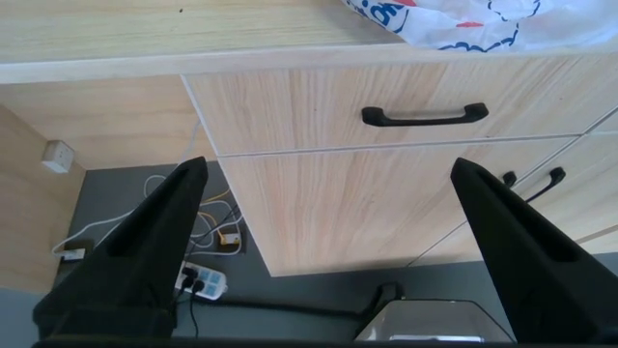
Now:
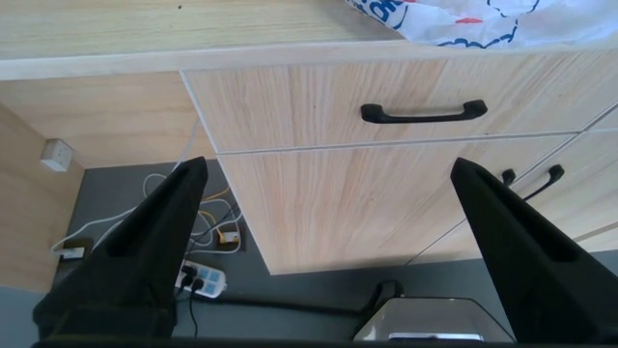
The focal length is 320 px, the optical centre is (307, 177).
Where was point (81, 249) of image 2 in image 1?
[82, 251]
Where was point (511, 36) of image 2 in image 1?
[512, 39]
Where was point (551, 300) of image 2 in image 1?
on the gripper
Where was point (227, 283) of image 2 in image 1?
[227, 285]
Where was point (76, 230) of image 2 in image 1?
[77, 232]
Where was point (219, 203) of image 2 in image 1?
[220, 205]
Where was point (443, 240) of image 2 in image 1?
[444, 242]
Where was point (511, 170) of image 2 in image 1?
[512, 172]
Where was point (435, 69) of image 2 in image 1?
[436, 72]
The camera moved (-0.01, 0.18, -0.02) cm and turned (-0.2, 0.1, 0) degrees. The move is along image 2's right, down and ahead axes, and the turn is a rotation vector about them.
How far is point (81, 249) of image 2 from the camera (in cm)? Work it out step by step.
Match in image 1: (82, 251)
Lens distortion: small
Without the rotation = (82, 251) rotated by (0.2, -0.1, 0) degrees = (81, 250)
Disparity in y = 250 - 249 = 1 px, too small to triangulate
Depth by eye ≈ 101.7 cm
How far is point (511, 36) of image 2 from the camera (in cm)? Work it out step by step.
Match in image 1: (512, 39)
Lens distortion: small
Without the rotation = (512, 39) rotated by (0.2, -0.1, 0) degrees = (512, 38)
Disparity in y = 38 - 36 = 2 px, too small to triangulate
Depth by eye ≈ 21.5 cm
